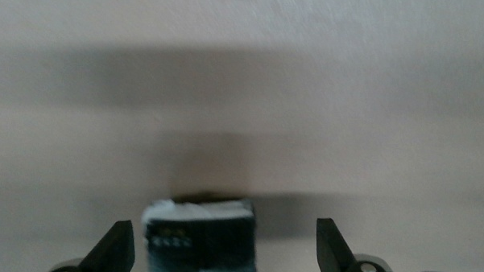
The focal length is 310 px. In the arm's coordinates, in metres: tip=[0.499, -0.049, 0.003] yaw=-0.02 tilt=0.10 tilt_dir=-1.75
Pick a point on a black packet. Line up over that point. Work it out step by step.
Black packet: at (200, 244)
Going straight down, the gripper lands at: (225, 225)
Offset right in the image ≈ -0.010 m
Offset up in the image ≈ 0.006 m, after correcting for the viewing angle (in raw pixels, the point is below the landing spot)
Image right, in the arm's axes = (cos(yaw), sin(yaw)) = (cos(-0.02), sin(-0.02)) = (1.000, -0.020)
Image up, in the arm's axes = (-sin(yaw), cos(yaw)) = (0.020, 1.000)
Move = offset right × image right + offset up × image up = -0.010 × (1.000, -0.020) + 0.006 × (0.020, 1.000) = (-0.010, 0.006) m
Goal = tip + move = (0.499, -0.049) + (-0.010, 0.006) = (0.489, -0.043) m
Length of the move = √((-0.010)² + 0.006²) = 0.012 m
Lined up before moving (within 0.02 m)? 0.012 < 0.02, so yes
